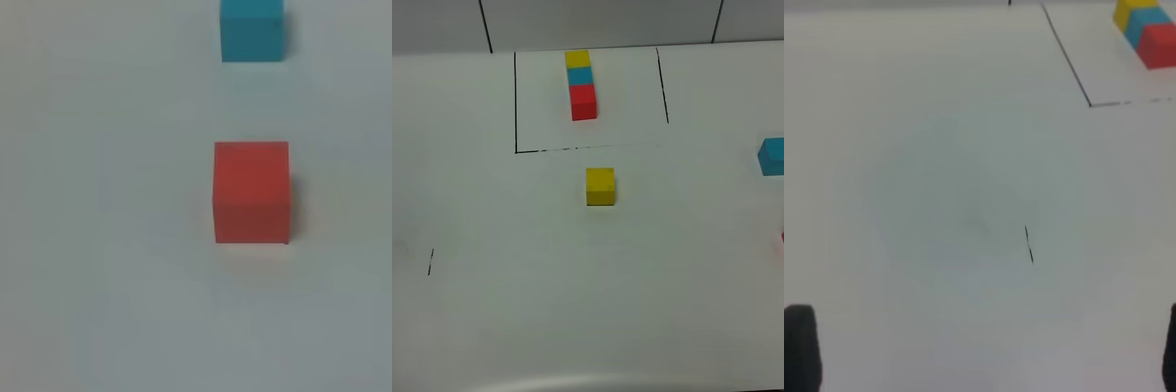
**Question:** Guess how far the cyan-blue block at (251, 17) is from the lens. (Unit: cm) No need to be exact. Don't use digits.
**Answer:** forty-four centimetres

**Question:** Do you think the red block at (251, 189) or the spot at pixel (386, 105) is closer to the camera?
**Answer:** the red block at (251, 189)

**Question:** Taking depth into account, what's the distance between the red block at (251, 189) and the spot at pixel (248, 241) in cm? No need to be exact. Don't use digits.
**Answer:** four centimetres

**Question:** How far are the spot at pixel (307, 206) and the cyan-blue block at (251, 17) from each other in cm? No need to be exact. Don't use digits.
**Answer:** twelve centimetres

